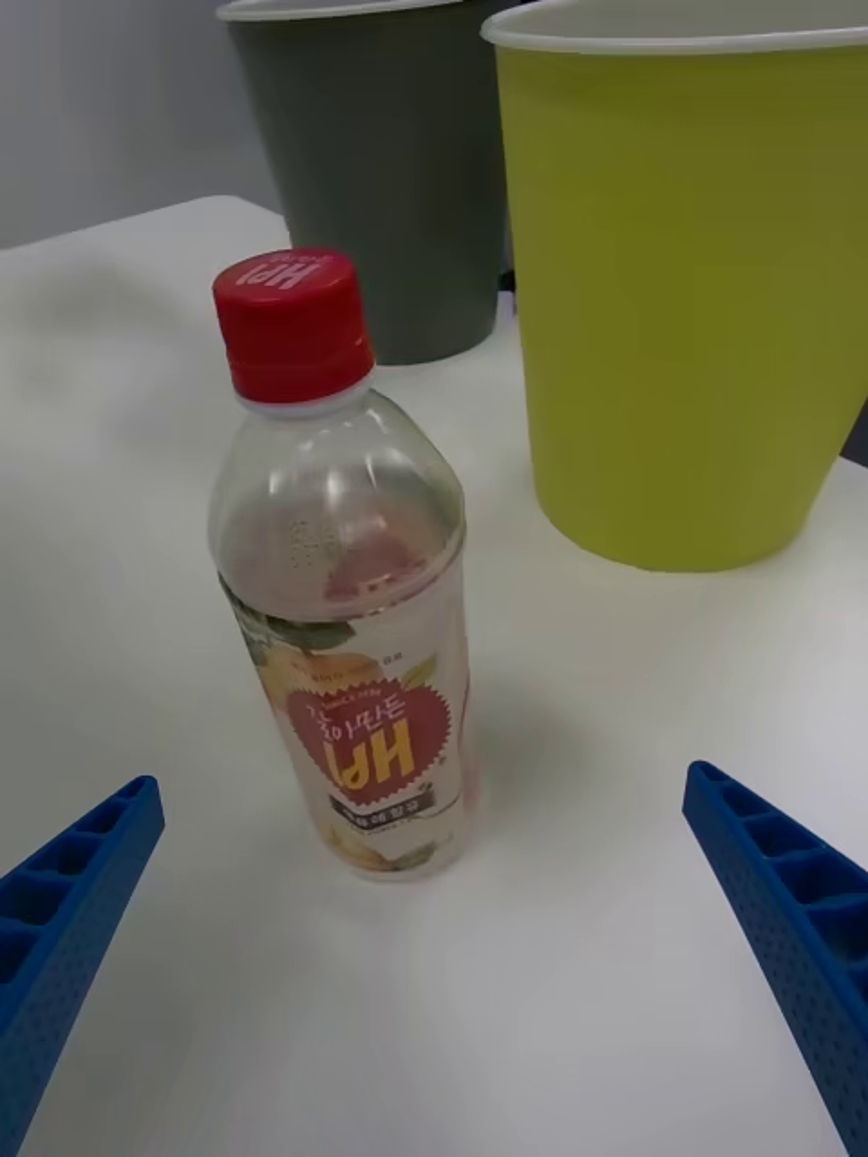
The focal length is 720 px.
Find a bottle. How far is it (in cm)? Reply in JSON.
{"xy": [339, 548], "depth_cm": 16.1}
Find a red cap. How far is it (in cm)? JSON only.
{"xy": [284, 328], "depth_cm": 13.8}
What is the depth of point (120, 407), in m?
0.559
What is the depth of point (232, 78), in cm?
179.0
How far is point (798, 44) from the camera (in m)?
0.201
